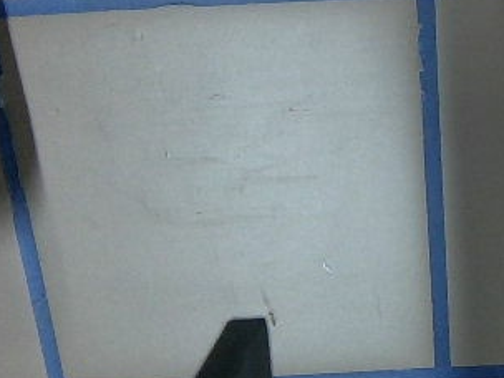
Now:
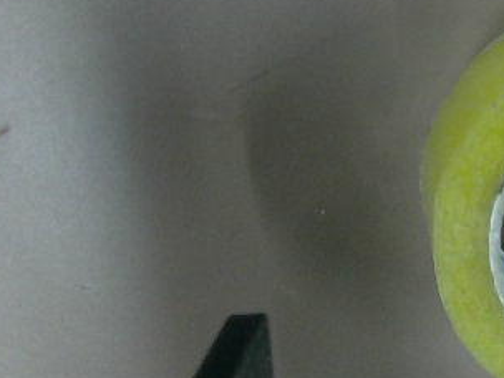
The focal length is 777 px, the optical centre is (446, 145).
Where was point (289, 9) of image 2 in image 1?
out of view
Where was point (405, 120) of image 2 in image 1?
out of view
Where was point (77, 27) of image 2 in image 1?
out of view
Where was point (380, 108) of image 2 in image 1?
out of view
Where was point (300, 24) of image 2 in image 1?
out of view
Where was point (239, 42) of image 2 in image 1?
out of view
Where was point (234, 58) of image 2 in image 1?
out of view
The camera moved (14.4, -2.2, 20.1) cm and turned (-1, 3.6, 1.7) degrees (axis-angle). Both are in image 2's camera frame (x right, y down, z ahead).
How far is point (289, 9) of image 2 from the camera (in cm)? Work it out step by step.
Same point in image 1: out of view, so can't triangulate
Depth ≈ 22.5 cm
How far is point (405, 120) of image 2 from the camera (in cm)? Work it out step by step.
Same point in image 1: out of view, so can't triangulate
Depth ≈ 23.8 cm
